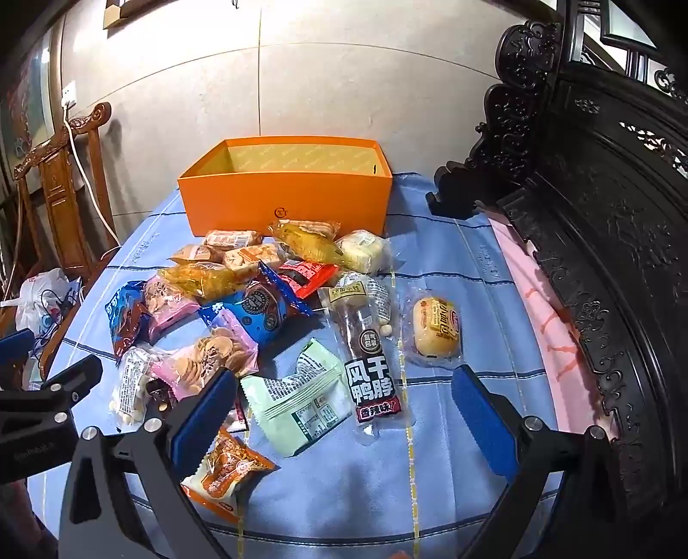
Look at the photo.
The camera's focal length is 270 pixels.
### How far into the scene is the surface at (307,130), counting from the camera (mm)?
About 471 mm

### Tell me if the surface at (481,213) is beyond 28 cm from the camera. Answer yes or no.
Yes

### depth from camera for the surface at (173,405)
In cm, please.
About 19.2 cm

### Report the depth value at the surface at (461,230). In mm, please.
About 475 mm

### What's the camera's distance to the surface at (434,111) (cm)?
About 42.5 cm

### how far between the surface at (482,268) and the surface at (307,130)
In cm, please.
About 43.2 cm

